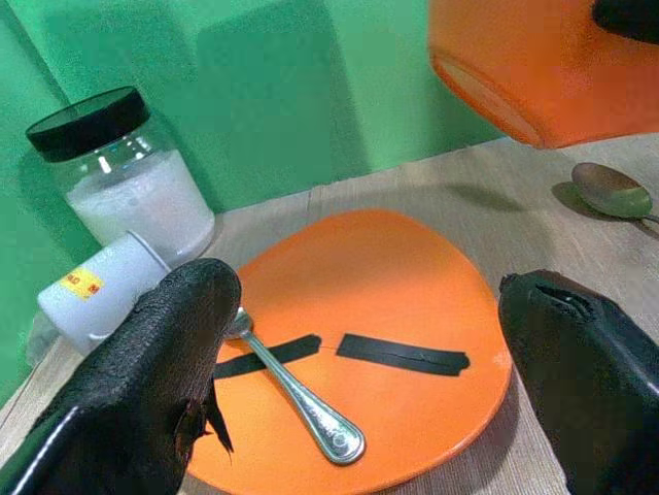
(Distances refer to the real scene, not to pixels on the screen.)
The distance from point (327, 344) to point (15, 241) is 26.2 cm.
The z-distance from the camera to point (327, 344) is 27.5 cm.
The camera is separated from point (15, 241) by 32.6 cm.
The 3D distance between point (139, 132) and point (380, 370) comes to 27.3 cm.
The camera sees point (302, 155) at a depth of 42.8 cm.
